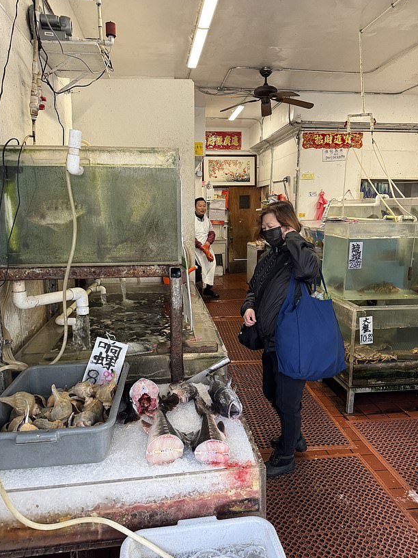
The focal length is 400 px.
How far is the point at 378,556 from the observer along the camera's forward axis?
185 cm

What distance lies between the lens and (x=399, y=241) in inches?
136

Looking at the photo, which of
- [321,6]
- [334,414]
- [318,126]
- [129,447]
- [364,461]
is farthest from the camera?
[318,126]

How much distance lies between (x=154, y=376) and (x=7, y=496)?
101 centimetres

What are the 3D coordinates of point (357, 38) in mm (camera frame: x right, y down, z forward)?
(1751, -2833, 4786)

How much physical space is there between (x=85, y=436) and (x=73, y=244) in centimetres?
77

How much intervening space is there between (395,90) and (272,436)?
6303 mm

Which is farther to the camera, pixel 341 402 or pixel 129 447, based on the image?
pixel 341 402

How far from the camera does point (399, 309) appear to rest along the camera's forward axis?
3320 mm

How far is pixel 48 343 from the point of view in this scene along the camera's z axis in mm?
2197

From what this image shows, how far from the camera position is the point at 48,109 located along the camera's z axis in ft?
8.91

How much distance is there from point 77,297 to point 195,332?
0.71 meters

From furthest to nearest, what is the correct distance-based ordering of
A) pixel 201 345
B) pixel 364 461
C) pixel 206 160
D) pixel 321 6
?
pixel 206 160 > pixel 321 6 > pixel 364 461 > pixel 201 345

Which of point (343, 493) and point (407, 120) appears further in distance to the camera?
point (407, 120)

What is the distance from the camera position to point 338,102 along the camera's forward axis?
6.77 meters

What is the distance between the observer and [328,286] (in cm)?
381

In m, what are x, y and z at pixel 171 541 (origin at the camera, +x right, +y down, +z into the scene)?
(-0.11, 0.74, 1.14)

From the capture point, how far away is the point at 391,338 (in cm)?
349

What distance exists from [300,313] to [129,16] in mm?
3834

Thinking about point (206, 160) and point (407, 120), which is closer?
point (407, 120)

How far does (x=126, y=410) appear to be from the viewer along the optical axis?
164 centimetres

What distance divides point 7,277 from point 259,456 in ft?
4.02

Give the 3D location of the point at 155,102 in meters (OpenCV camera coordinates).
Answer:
(-0.52, -1.71, 3.94)
